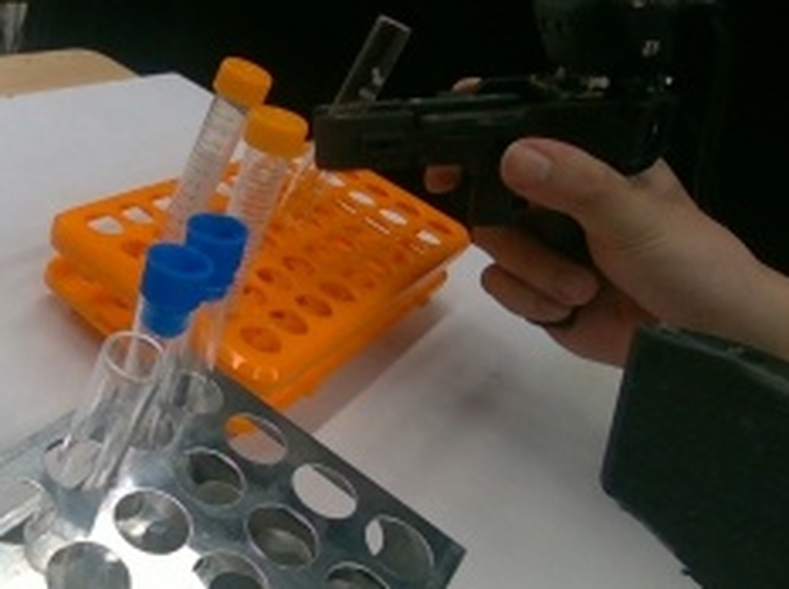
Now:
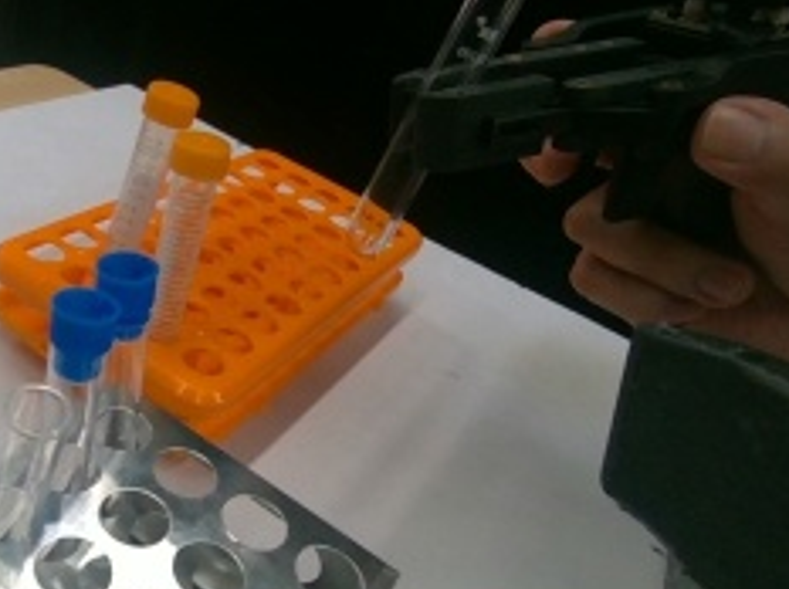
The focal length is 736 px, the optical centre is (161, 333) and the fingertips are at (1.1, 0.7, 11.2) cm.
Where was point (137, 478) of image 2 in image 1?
[209, 441]
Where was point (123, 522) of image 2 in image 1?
[194, 483]
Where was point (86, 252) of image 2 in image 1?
[144, 227]
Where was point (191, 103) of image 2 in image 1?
[264, 81]
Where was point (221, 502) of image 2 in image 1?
[292, 469]
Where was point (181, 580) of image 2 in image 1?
[255, 539]
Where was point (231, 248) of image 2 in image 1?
[284, 236]
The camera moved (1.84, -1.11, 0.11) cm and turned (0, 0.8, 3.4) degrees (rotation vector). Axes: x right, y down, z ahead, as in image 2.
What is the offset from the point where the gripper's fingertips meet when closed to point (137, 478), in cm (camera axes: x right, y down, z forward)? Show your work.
Match in image 1: (209, 441)
Lens distortion: small
With the camera's turn undone = (209, 441) rotated by (0, -0.8, -3.4) degrees = (205, 438)
Parallax in x = 205 − 137 = 68 px
Pixels from centre = 205 − 161 = 44 px
Depth = (focal length × move right − pixels from centre × move ahead) / parallax = (736 × 1.84 − 44 × 0.11) / 68 = (1354.24 − 4.84) / 68 = 1349.4 / 68 = 19.8 cm
Right of the camera = (x − centre x) × depth / focal length = (137 − 161) × 19.8 / 736 = -0.6 cm
Down from the camera = (y − centre y) × depth / focal length = (478 − 333) × 19.8 / 736 = 3.9 cm
Offset = (right, down, depth) − fingertips = (-0.6, 3.9, 19.8) − (1.1, 0.7, 11.2) = (-1.7, 3.2, 8.6) cm
Is that point where the fingertips would close? no
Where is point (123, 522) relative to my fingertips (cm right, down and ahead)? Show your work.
Match in image 1: (194, 483)
Lens distortion: small
With the camera's turn undone = (194, 483) rotated by (0, -0.8, -3.4) degrees = (193, 481)
Parallax in x = 193 − 123 = 70 px
Pixels from centre = 193 − 161 = 32 px
Depth = (focal length × move right − pixels from centre × move ahead) / parallax = (736 × 1.84 − 32 × 0.11) / 70 = (1354.24 − 3.52) / 70 = 1350.72 / 70 = 19.3 cm
Right of the camera = (x − centre x) × depth / focal length = (123 − 161) × 19.3 / 736 = -1.0 cm
Down from the camera = (y − centre y) × depth / focal length = (522 − 333) × 19.3 / 736 = 5.0 cm
Offset = (right, down, depth) − fingertips = (-1.0, 5.0, 19.3) − (1.1, 0.7, 11.2) = (-2.1, 4.3, 8.1) cm
Is that point where the fingertips would close? no
